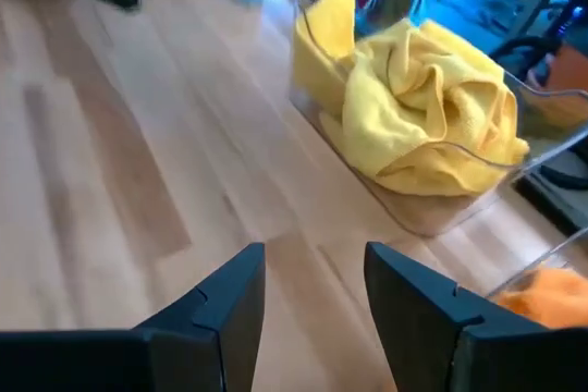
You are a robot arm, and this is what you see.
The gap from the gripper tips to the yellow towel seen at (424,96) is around 22.7 centimeters.
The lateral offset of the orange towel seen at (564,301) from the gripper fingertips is 14.9 centimeters right.
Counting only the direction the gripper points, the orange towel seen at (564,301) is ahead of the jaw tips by 7.3 centimeters.
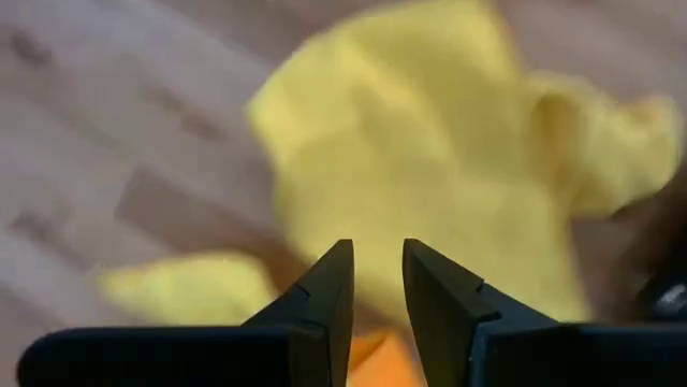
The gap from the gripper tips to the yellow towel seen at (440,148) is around 7.4 centimeters.
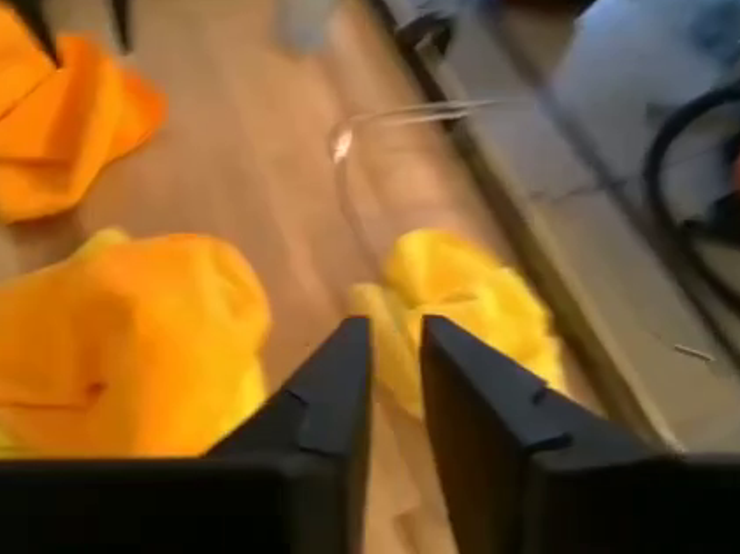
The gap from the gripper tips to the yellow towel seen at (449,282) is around 30.0 centimeters.
